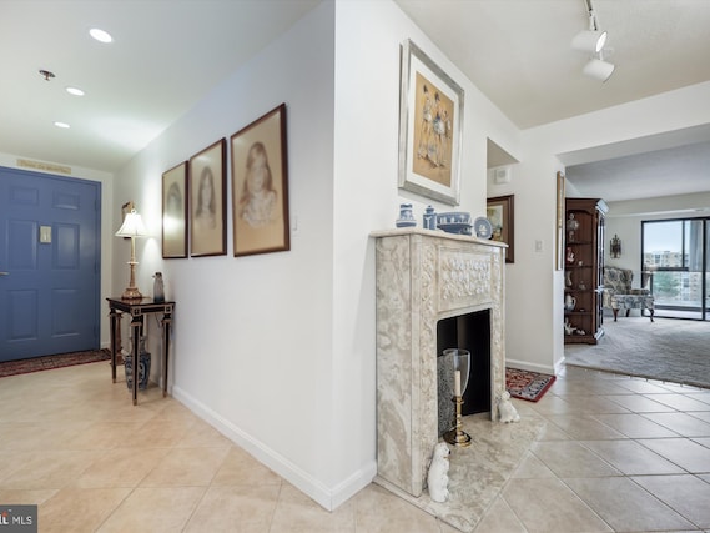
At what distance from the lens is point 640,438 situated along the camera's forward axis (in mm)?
2147

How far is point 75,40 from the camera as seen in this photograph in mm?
1990

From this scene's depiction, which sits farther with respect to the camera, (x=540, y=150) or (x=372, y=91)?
(x=540, y=150)

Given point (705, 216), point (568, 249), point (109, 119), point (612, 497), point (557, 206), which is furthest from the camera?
point (705, 216)

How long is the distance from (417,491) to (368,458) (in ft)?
0.89

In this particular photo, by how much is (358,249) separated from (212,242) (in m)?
1.25

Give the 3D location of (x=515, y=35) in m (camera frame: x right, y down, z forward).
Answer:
(1.01, -1.45, 2.16)

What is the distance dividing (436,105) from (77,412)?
3.37m

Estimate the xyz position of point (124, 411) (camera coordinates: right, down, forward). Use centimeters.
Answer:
(-174, 109, 255)

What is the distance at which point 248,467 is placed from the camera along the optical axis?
6.08ft

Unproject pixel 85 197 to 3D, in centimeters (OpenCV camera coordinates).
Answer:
(-347, -88, 435)

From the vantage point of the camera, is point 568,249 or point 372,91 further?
point 568,249

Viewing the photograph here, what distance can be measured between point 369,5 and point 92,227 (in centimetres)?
447

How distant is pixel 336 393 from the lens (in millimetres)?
1565

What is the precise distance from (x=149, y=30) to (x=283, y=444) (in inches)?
94.7

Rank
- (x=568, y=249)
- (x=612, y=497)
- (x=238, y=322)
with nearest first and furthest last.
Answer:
(x=612, y=497), (x=238, y=322), (x=568, y=249)

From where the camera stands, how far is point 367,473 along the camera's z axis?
170cm

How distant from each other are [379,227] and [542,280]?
2480mm

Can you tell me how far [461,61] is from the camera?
8.03 feet

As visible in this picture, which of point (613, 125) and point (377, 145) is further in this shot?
point (613, 125)

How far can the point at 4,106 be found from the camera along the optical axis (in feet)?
9.01

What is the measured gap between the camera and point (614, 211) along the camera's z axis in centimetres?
758

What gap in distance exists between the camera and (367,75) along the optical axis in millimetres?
1753
